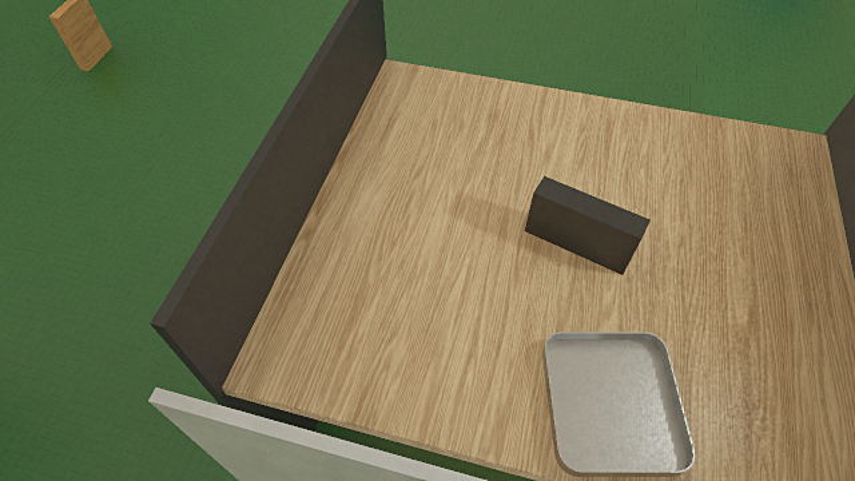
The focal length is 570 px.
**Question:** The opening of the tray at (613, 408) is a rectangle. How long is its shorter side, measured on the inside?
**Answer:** 201 mm

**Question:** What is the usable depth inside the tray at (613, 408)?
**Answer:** 25 mm

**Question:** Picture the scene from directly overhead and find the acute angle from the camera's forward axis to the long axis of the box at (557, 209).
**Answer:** 60 deg

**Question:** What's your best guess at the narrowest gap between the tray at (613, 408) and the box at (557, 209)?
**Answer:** 130 mm

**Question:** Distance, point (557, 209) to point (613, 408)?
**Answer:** 352 mm

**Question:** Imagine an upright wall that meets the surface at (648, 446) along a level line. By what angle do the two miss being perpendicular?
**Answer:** 0 deg

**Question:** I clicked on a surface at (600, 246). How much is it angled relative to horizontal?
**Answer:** 90 deg

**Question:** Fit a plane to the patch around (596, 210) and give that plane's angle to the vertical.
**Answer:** 89 deg

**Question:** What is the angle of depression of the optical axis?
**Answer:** 54 deg

